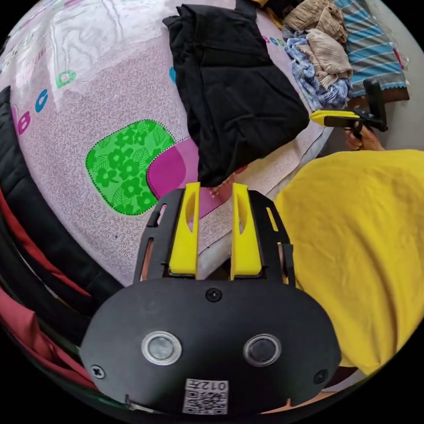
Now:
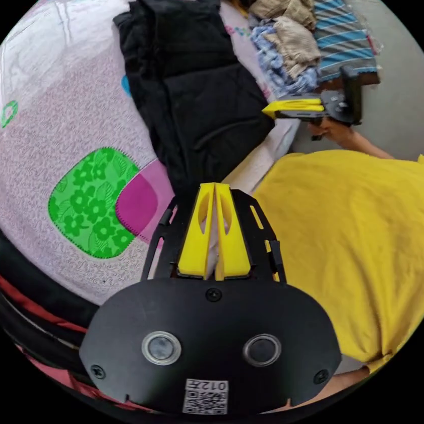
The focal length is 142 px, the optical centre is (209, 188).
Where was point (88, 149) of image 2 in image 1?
[134, 119]
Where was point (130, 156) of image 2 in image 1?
[169, 130]
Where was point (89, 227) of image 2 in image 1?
[119, 182]
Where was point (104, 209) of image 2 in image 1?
[136, 170]
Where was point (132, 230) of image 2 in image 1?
[157, 195]
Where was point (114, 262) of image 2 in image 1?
[131, 220]
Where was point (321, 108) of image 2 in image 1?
moved
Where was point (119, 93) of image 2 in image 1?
[166, 80]
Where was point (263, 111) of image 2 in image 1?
moved
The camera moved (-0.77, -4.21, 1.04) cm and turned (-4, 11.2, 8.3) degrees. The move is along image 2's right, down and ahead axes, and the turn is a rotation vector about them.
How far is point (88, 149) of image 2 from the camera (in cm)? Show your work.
Match in image 1: (134, 119)
Lens distortion: too large to triangulate
Depth ≈ 12.1 cm
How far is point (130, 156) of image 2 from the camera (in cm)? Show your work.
Match in image 1: (169, 130)
Lens distortion: too large to triangulate
Depth ≈ 15.0 cm
